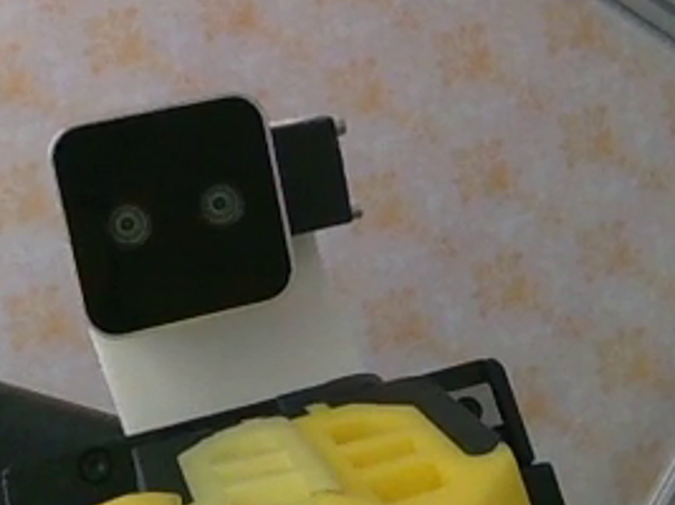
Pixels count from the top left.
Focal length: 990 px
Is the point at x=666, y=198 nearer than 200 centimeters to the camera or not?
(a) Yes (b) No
a
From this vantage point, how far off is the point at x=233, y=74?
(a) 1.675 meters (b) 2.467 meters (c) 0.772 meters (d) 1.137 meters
c
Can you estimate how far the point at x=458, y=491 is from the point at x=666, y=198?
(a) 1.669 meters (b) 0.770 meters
b
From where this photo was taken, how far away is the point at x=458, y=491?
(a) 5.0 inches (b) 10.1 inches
a
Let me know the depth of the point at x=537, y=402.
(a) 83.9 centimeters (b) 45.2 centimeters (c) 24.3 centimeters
a
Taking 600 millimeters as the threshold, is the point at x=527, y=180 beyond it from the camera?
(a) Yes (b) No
a
